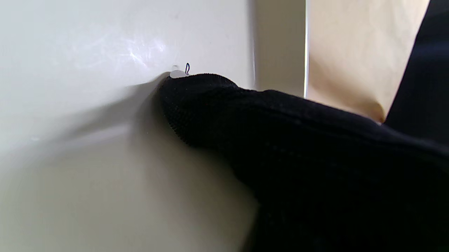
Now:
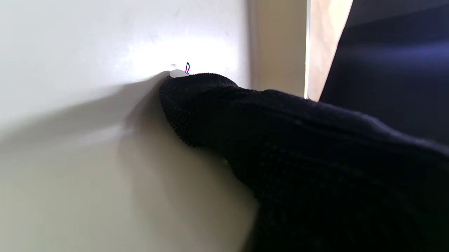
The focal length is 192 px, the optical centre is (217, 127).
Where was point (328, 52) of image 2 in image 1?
[400, 49]
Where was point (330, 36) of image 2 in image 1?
[406, 31]
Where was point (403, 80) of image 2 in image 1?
out of view
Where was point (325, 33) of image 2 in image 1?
[396, 28]
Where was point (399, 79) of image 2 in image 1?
out of view
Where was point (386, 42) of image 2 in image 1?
out of view
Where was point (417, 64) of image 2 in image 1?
out of view
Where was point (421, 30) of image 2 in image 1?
out of view
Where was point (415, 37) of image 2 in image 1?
out of view
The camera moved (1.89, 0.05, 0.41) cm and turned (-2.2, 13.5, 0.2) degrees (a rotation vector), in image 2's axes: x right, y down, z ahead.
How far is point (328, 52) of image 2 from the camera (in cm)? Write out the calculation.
In image 1: (400, 49)
Lens distortion: small
Without the rotation = (400, 49) rotated by (2.2, -13.5, -0.2) degrees = (330, 53)
Shift in x = 330 - 328 = 2 px, too small to triangulate
Depth by eye: about 81.5 cm
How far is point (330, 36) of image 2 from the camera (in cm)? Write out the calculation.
In image 1: (406, 31)
Lens distortion: small
Without the rotation = (406, 31) rotated by (2.2, -13.5, -0.2) degrees = (335, 38)
Shift in x = 335 - 330 = 5 px, too small to triangulate
Depth by eye: about 80.1 cm
